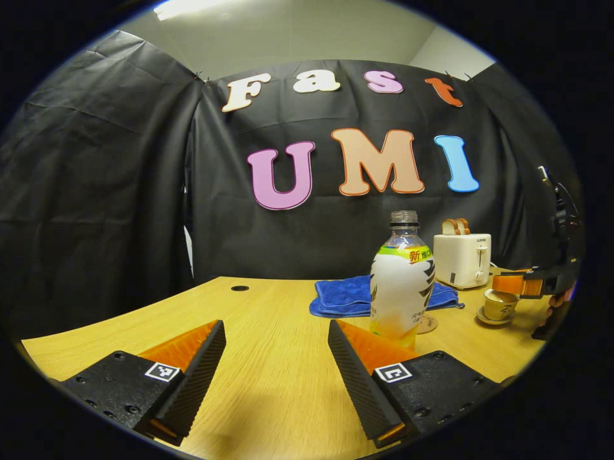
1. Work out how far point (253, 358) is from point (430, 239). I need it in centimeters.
81.8 cm
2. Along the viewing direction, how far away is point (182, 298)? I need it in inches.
16.9 in
